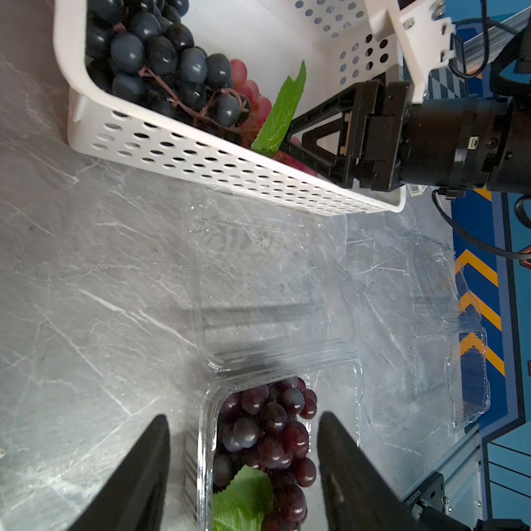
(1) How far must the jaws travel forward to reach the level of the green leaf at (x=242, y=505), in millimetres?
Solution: 42 millimetres
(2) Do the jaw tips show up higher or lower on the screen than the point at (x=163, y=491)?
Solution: higher
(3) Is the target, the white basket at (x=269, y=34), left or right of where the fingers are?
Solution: right
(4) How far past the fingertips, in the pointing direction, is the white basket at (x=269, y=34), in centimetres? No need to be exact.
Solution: 31 centimetres
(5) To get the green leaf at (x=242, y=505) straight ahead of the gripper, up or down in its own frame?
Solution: down
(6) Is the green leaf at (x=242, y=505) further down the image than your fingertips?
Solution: yes
